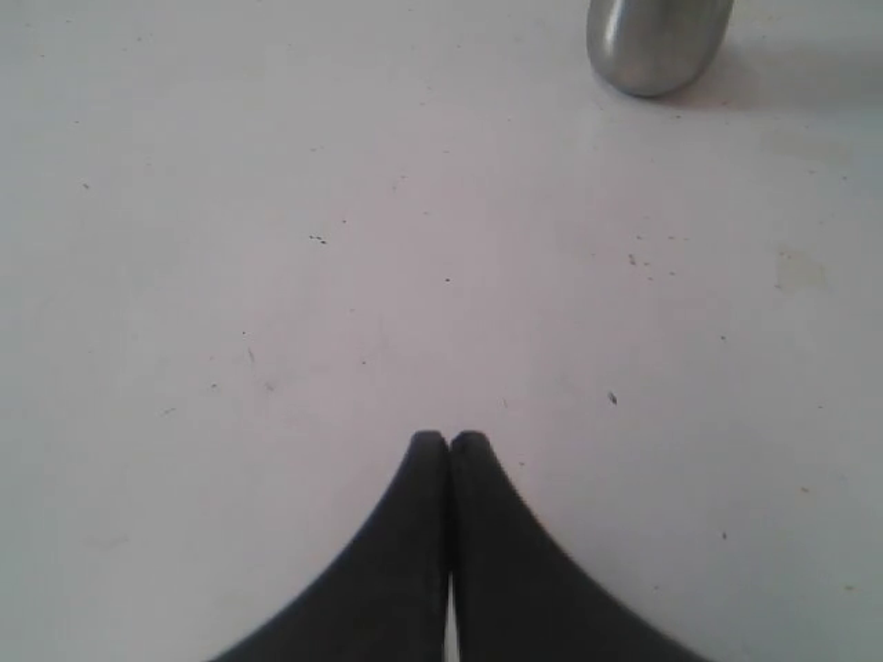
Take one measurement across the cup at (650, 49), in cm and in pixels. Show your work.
True size ≈ 7.0 cm
Edges: (588, 49), (718, 49)
Size in pixels = 718 - 588 = 130 px
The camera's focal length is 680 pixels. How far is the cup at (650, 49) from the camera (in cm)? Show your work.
Distance from the camera = focal length · true size / size in pixels = 680 · 7.0 / 130 = 36.6 cm
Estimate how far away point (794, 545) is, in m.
0.234
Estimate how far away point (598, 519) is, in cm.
23.8
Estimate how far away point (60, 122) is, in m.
0.378
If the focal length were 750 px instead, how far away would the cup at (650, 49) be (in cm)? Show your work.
Distance from the camera = focal length · true size / size in pixels = 750 · 7.0 / 130 = 40.4 cm
